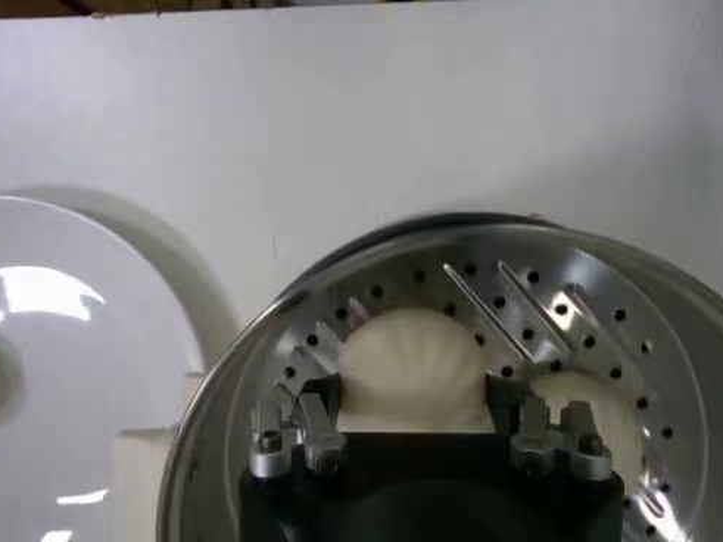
From the viewpoint of this photo, the point at <393, 196> is 40.3 cm away.
Out of the point at <346, 329> and the point at <134, 318>, the one further from the camera is the point at <134, 318>.
The estimated distance from the point at <120, 343> to the point at <80, 452> is 11.5 cm.
Measured in 3D, the distance from the point at <346, 329> to the point at <120, 382> is 27.0 cm.
Between the point at <393, 196> and the point at <514, 178>, the distance is 10.2 cm.
The point at <120, 382> appears at a camera distance of 43.5 cm.
